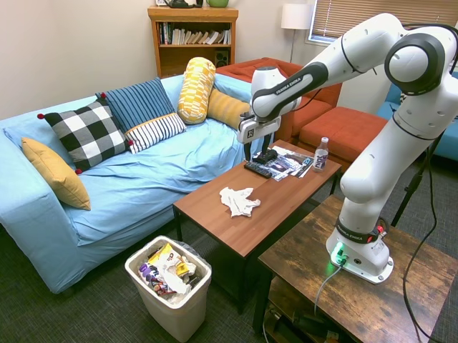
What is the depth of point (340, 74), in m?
0.723
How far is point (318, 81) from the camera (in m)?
0.732
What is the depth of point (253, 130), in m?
1.026
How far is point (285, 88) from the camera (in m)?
0.787
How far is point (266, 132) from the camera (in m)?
1.078
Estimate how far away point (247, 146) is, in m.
1.064
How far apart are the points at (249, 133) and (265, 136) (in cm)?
12.1
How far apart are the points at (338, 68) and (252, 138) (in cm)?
40.1
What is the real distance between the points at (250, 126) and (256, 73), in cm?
18.0
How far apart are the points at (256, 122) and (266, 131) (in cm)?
7.9
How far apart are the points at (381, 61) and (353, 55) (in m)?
0.066
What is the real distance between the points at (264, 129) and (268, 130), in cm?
2.7
